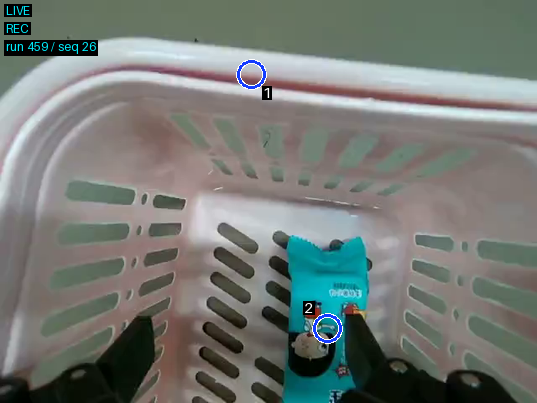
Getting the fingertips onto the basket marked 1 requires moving 4 millimeters right, 96 millimeters up and 57 millimeters back.
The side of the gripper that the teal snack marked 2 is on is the right.
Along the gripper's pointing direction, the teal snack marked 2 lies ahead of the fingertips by 37 millimeters.
